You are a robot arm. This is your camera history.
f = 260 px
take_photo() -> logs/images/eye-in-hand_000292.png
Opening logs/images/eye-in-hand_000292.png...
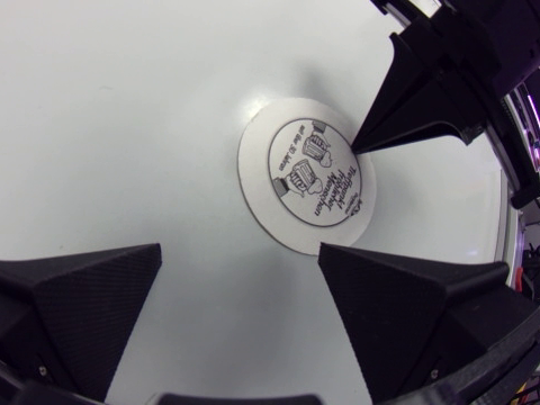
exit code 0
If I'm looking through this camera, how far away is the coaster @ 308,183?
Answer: 15.3 cm.
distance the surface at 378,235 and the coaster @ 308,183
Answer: 6.6 cm.
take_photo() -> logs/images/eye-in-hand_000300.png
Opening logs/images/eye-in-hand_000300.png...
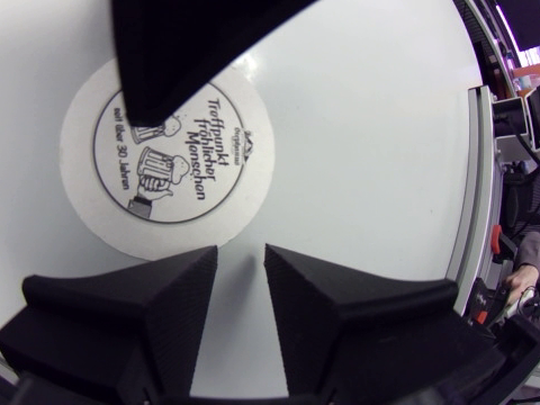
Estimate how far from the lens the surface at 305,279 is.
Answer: 6.5 cm.
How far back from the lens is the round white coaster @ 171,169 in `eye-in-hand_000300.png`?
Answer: 10.6 cm.
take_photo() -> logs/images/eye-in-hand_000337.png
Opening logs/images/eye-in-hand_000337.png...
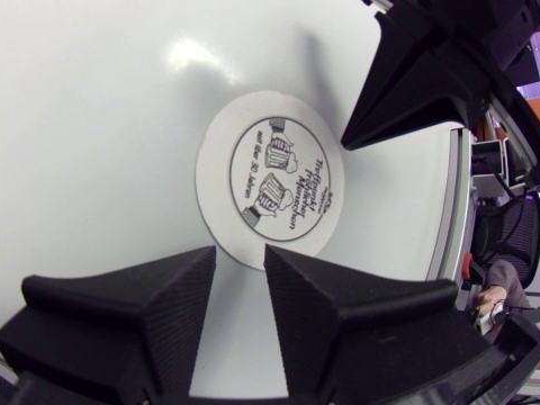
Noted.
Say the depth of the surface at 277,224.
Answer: 14.1 cm.
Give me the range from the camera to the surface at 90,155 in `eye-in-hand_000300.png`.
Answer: 8.9 cm.
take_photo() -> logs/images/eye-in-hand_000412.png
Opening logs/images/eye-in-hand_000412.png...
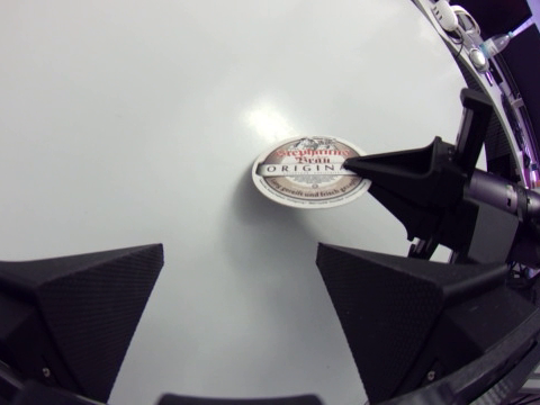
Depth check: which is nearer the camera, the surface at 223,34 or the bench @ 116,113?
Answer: The bench @ 116,113.
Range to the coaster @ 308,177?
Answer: 19.7 cm.
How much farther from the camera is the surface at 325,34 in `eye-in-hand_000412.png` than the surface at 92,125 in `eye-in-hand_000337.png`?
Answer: 23.1 cm.
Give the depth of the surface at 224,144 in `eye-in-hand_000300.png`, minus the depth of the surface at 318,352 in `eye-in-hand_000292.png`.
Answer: -2.1 cm.
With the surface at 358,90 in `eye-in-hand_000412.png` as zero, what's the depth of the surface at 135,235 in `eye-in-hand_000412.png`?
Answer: -13.0 cm.
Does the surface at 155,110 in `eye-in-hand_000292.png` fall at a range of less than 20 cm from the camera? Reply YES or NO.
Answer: YES.
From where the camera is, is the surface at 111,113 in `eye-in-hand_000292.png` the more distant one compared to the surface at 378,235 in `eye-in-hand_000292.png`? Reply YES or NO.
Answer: NO.
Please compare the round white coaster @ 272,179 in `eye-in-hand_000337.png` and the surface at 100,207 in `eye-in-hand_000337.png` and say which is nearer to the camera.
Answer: The surface at 100,207 in `eye-in-hand_000337.png`.
